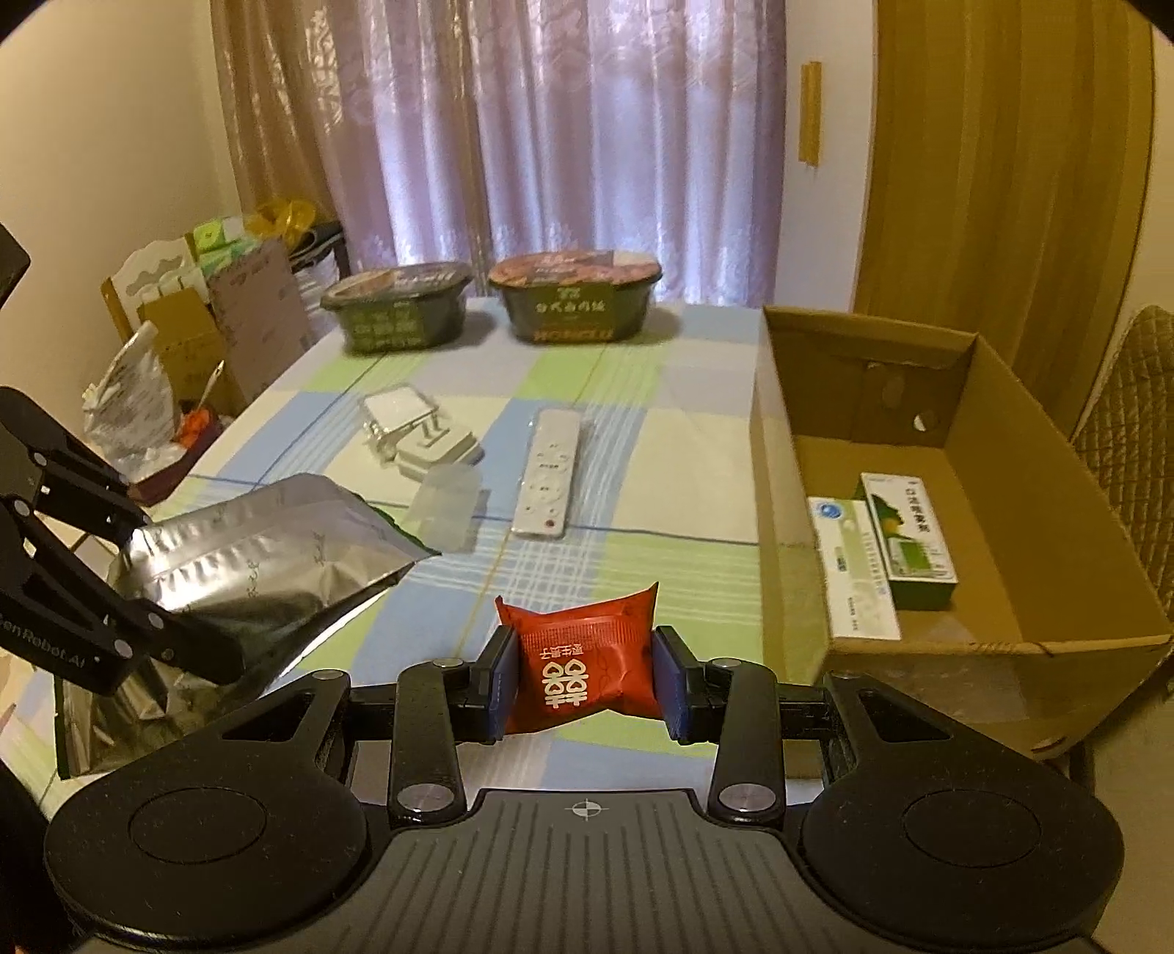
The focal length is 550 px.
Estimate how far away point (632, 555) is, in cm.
39.4
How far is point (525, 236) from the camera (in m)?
1.451
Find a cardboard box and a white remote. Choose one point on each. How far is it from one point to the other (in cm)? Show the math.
Cardboard box: pixel (931, 398), depth ≈ 43.1 cm
White remote: pixel (544, 498), depth ≈ 43.3 cm
Gap in the image plane ≈ 37.0 cm
Depth gap = 43.3 - 43.1 = 0.2 cm
Total distance = √(gap in the image plane² + depth gap²) = √(37.0² + 0.2²) = 37.0 cm
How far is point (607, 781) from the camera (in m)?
0.272
